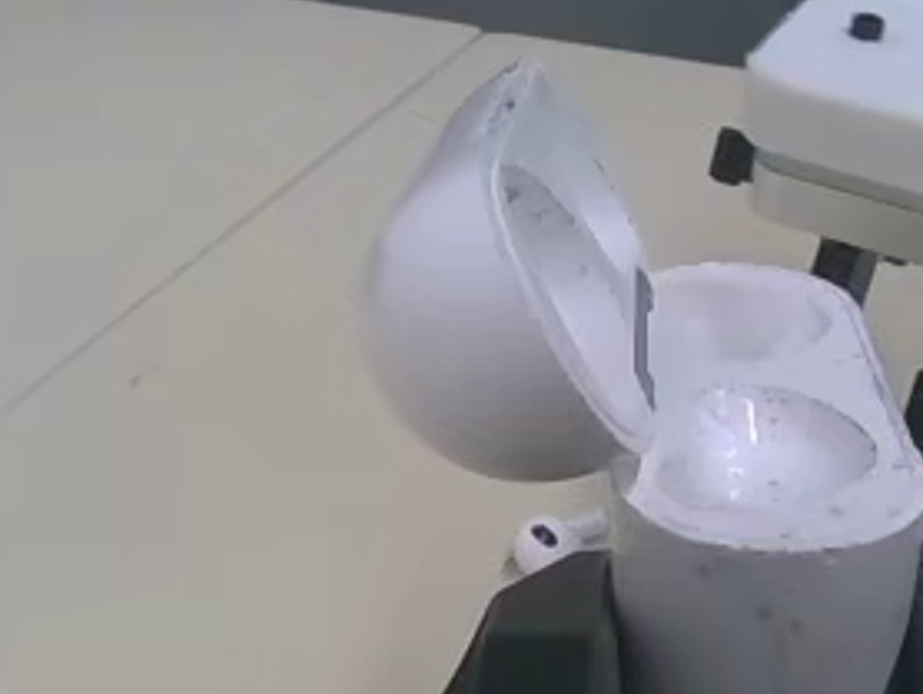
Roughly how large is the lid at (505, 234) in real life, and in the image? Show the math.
Real size ≈ 2.8 cm
Edge pixels: (501, 75), (513, 476)
Apparent size = √((513 - 501)² + (476 - 75)²) = 401 px
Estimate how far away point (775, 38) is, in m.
0.21
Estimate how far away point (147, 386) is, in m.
0.35
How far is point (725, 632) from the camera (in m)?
0.08
